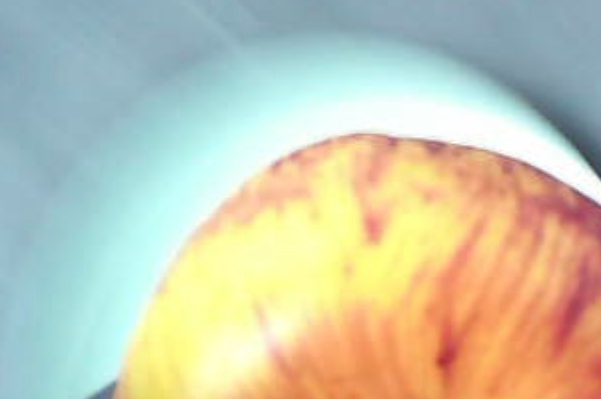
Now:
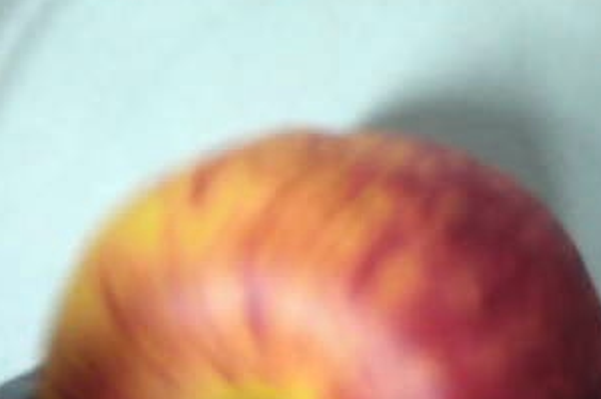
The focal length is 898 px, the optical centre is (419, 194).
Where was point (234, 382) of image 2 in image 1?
moved
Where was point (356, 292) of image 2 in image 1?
moved
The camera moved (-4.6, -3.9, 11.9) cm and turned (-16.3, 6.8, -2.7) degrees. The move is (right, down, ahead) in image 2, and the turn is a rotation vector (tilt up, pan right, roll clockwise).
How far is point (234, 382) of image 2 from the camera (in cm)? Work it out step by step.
Same point in image 1: it moved, so can't triangulate
Depth ≈ 8.6 cm
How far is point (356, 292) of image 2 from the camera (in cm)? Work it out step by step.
Same point in image 1: it moved, so can't triangulate
Depth ≈ 8.4 cm
